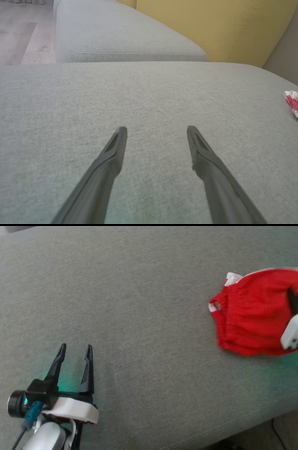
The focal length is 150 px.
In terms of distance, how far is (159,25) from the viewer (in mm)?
755

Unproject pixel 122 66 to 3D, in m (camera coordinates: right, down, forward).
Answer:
(-0.049, -0.085, 0.290)

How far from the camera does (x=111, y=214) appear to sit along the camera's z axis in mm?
97

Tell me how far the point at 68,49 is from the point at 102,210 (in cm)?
49.0

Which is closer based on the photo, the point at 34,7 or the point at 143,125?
the point at 143,125

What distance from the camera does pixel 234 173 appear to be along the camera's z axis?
0.445ft

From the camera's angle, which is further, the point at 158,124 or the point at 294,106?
the point at 294,106

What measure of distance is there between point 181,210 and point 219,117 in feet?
0.431

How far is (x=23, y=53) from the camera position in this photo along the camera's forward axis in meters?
1.115

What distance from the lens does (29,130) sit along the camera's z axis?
0.139 meters

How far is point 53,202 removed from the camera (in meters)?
0.098

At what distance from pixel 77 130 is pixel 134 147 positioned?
5.7cm

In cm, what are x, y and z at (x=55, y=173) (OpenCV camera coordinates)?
(-7.0, 4.6, 11.3)

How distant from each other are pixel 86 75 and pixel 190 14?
29.47 inches

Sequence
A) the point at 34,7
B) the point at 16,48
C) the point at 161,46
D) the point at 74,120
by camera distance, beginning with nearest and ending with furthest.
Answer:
the point at 74,120, the point at 161,46, the point at 16,48, the point at 34,7

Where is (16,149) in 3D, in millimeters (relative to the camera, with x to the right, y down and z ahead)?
(-108, 30, 123)

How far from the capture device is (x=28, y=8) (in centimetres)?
229.1

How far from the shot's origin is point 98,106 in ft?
0.581

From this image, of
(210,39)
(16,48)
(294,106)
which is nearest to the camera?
(294,106)

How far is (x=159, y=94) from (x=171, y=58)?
1.215ft

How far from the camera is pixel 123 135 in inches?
3.86

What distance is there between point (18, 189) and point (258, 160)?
0.213 metres

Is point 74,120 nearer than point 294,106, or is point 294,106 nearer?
point 74,120
